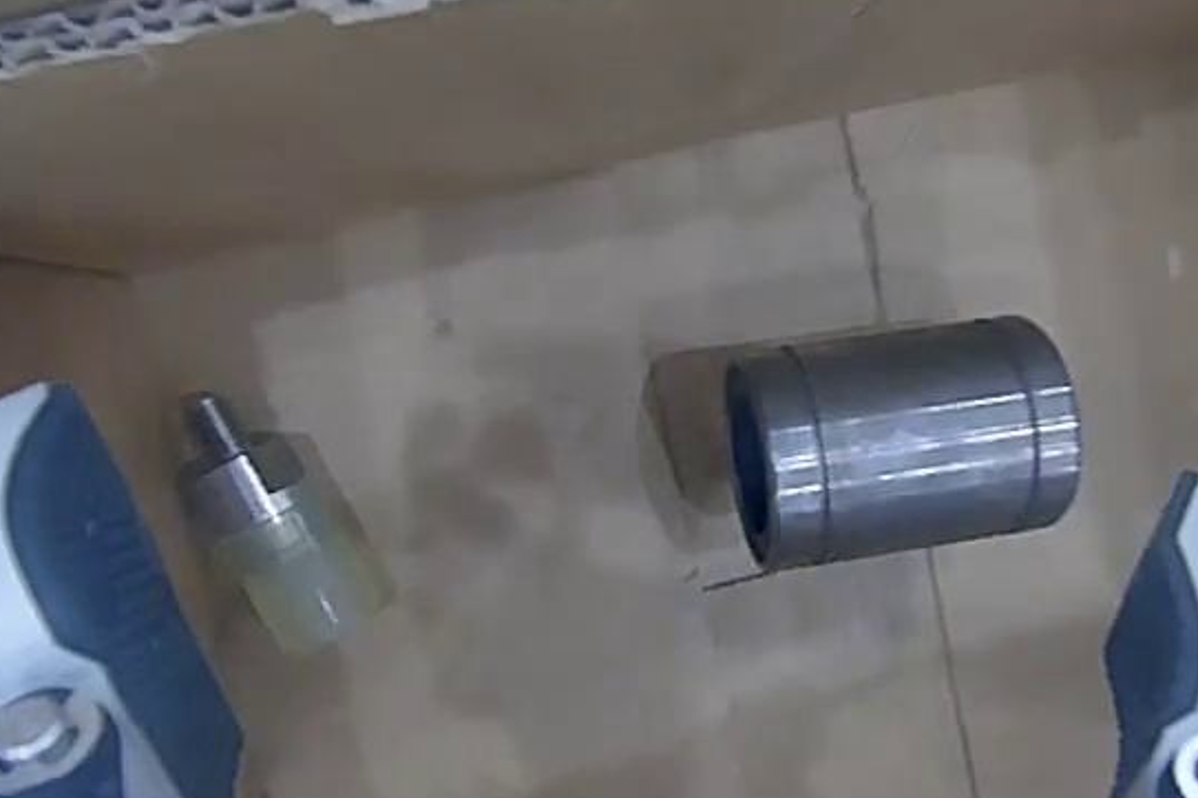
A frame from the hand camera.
End to end, the fitting seen at (281, 544) spans about 6 cm.
The estimated width of the fitting seen at (281, 544) is 3 cm.
Looking through the camera, the cylinder seen at (911, 449) is about 22 cm away.
